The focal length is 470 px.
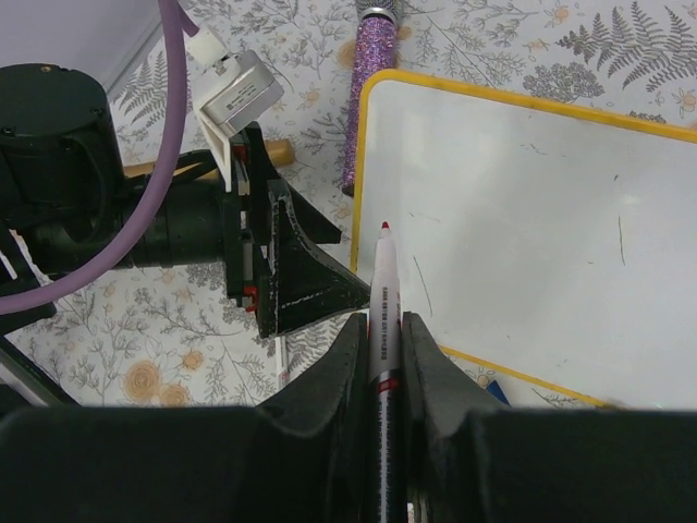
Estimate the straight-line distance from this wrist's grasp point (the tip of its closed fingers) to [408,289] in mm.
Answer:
219

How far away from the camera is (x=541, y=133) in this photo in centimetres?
26.6

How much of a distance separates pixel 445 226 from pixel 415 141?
0.06 m

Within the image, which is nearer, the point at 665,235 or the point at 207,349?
the point at 665,235

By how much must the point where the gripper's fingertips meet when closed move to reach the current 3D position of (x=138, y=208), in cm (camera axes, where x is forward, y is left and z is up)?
(8.3, 11.1, 4.5)

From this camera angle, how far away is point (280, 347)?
43.8 cm

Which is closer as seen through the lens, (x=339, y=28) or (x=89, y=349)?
(x=89, y=349)

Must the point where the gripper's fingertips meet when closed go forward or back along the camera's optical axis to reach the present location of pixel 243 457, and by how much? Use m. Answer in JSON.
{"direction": "back", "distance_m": 0.112}

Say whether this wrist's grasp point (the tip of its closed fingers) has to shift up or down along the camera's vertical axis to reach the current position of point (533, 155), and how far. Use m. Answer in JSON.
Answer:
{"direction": "up", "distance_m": 0.084}

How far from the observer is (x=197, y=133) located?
1.786ft

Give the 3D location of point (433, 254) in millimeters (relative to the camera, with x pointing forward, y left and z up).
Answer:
(338, -62, 5)

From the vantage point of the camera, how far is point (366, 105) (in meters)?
0.31

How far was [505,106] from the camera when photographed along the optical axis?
0.27 metres

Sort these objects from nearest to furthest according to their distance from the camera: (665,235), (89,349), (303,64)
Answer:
1. (665,235)
2. (89,349)
3. (303,64)

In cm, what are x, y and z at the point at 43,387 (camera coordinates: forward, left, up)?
(49.8, 30.8, -12.7)

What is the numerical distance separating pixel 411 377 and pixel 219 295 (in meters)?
0.41

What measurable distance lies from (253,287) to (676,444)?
301mm

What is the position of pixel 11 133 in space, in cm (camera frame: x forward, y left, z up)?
(21.9, 14.7, 5.6)

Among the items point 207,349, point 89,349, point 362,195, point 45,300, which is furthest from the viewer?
point 89,349

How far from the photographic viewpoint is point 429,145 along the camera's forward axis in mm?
301

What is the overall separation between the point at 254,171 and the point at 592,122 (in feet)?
0.73

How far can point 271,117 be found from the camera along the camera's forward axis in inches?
20.64

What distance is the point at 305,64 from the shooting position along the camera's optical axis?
0.53 meters

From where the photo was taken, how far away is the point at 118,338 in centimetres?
49.5

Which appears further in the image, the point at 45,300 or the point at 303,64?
the point at 303,64

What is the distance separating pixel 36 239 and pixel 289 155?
10.32 inches

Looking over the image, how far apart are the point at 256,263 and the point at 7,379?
0.39 m
